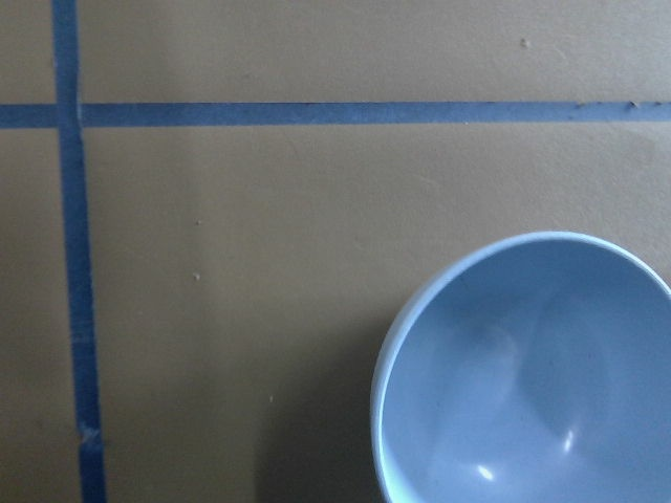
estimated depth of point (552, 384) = 8.6 inches
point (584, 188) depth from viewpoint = 9.4 inches
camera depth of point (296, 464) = 8.5 inches
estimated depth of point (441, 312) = 8.3 inches
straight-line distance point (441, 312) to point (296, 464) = 3.7 inches
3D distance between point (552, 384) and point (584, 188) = 3.8 inches
